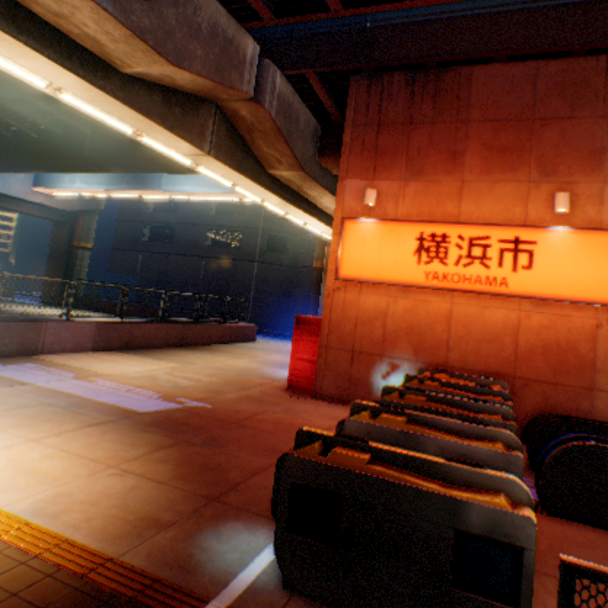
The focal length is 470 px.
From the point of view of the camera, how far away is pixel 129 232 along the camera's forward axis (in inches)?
1844

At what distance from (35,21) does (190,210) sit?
37123mm

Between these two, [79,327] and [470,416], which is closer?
[470,416]

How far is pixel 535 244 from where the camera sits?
1041 centimetres

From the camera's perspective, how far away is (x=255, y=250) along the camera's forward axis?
135ft

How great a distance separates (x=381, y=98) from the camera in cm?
1208

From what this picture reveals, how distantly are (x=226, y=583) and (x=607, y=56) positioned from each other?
41.1 feet

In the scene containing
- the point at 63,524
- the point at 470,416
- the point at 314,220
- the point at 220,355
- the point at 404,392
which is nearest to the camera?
the point at 63,524

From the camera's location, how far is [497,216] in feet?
35.8

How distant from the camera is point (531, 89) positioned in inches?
421

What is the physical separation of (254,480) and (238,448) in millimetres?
1260

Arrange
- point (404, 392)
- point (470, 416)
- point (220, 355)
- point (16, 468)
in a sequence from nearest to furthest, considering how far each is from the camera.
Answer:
point (16, 468), point (470, 416), point (404, 392), point (220, 355)

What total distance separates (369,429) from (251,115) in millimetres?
10472

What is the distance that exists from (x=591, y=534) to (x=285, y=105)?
12.4 m

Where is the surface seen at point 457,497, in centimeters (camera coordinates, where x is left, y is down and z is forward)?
(-114, 142, 367)

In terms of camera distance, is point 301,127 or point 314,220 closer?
point 301,127

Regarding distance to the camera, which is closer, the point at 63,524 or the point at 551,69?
the point at 63,524

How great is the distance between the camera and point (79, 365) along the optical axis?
1273 cm

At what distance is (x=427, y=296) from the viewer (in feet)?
37.6

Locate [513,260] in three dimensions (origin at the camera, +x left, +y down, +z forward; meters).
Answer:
(-4.78, -1.04, 10.57)

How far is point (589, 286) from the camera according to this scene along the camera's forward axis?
1000 centimetres

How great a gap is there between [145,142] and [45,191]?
73.9 feet

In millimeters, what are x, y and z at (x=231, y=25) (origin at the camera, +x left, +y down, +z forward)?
(1770, -6771, 10631)
